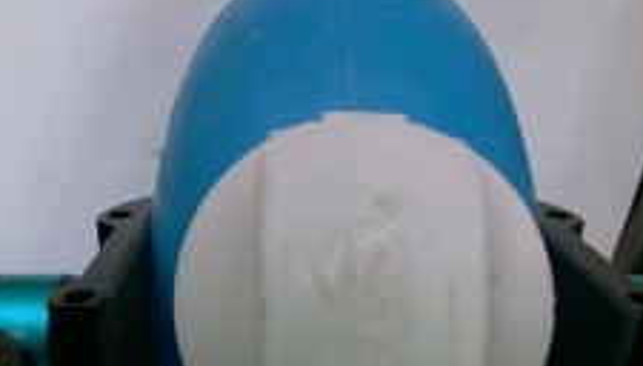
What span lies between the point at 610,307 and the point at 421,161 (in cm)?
3.6

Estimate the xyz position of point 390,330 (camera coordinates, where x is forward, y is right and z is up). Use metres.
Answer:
(0.057, 0.006, -0.014)

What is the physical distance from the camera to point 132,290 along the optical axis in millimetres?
83

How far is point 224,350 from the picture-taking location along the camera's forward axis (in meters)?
0.066

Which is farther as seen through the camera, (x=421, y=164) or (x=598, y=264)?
(x=598, y=264)

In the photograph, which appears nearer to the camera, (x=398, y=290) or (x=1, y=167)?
(x=398, y=290)

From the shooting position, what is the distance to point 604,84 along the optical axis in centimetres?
41.4

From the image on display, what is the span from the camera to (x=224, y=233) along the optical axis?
2.64 inches

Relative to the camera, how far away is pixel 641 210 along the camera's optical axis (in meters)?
0.442

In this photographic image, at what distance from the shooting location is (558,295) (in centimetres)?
9.2

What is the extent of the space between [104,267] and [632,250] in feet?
1.433

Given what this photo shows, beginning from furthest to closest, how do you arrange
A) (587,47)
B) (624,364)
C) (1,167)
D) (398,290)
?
1. (587,47)
2. (1,167)
3. (624,364)
4. (398,290)

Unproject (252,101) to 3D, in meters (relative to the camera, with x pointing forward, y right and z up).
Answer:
(0.082, -0.009, 0.011)

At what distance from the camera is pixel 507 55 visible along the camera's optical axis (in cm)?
41.2

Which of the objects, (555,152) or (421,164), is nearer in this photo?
(421,164)

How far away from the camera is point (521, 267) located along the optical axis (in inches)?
2.80

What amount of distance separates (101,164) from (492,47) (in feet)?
0.857

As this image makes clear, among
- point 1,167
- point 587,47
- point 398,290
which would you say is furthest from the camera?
point 587,47

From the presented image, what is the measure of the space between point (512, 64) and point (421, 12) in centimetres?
34.2

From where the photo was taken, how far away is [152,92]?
39.6 cm

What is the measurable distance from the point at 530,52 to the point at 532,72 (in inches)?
0.51

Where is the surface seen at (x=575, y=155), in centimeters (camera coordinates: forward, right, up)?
(40.9, 16.1, 1.6)

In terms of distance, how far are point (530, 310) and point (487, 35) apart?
36.8 centimetres
